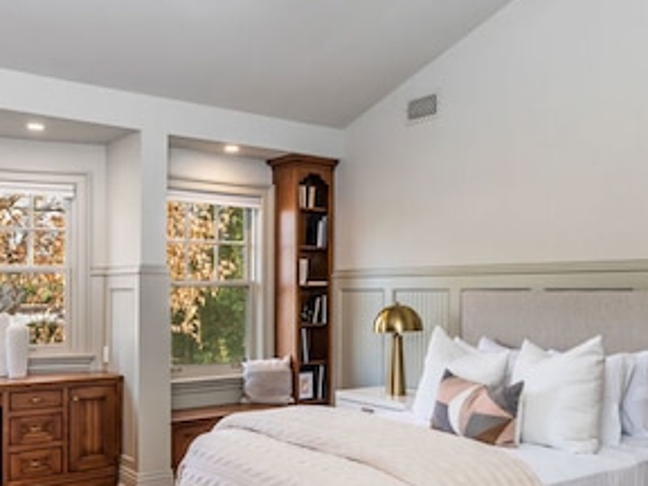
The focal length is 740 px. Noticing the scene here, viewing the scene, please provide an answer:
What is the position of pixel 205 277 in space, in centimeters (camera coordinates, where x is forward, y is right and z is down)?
(590, -94, 29)

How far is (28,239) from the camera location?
5.53 meters

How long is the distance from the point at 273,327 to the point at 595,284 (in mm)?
2795

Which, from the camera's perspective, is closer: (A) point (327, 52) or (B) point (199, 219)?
(A) point (327, 52)

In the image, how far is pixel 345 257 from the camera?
6.03 m

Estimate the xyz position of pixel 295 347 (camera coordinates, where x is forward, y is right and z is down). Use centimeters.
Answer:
(579, -22, 84)

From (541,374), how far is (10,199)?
13.2 ft

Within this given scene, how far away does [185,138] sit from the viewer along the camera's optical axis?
5.37 meters

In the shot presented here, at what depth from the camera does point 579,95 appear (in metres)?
4.32

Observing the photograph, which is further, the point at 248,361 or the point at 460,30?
the point at 248,361

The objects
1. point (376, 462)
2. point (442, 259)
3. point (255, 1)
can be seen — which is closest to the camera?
point (376, 462)

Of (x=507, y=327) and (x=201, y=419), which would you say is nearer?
(x=507, y=327)

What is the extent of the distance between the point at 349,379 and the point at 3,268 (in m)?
2.72

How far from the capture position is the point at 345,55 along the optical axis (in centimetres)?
508

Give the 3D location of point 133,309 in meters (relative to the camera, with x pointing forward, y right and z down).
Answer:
(5.10, -1.31, 0.47)

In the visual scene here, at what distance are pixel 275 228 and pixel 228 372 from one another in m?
1.25

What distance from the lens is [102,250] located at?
5.62 metres

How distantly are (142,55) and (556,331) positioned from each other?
9.79 feet

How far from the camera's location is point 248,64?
498 cm

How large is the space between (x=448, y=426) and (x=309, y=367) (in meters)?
2.69

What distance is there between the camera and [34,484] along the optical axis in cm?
480

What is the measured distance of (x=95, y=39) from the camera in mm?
4455

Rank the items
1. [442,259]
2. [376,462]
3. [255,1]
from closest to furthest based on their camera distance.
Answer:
1. [376,462]
2. [255,1]
3. [442,259]
